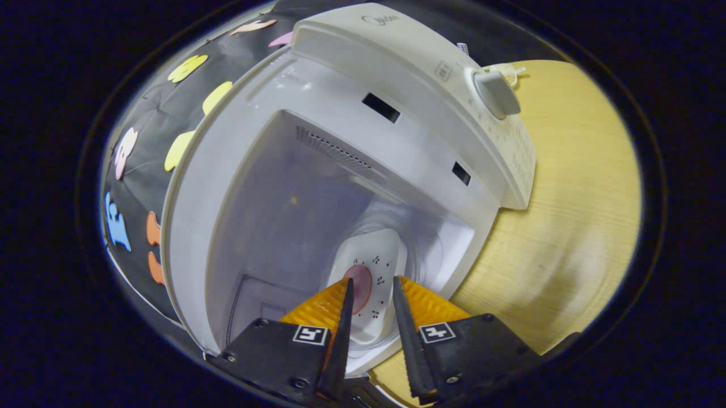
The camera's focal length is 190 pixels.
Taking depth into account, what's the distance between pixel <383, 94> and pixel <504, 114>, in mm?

Looks like 76 millimeters.

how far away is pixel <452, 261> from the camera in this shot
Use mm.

Maybe 138 millimeters.

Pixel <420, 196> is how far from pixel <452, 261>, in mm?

Roughly 74 millimeters.

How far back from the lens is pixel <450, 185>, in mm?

109 millimeters.

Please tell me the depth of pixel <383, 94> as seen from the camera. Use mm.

About 77 millimeters from the camera.

